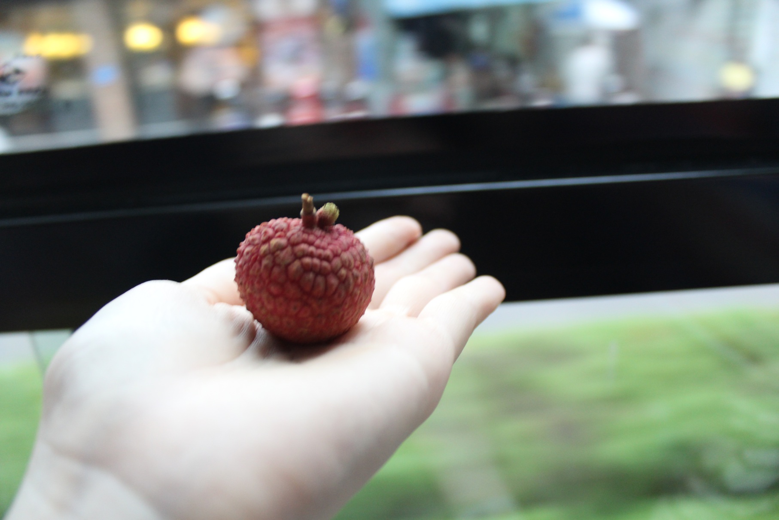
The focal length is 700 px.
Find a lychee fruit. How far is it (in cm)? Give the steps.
Location: (305, 274)
Edge pixels: (246, 239), (363, 312)
Apparent size = √((363 − 246)² + (312 − 239)²) = 138 px
Actual size ≈ 3.3 cm
Depth = focal length × actual size / apparent size = 700 × 3.3 / 138 = 16.7 cm
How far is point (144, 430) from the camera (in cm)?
14.3
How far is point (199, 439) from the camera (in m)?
0.140
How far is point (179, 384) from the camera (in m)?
0.150
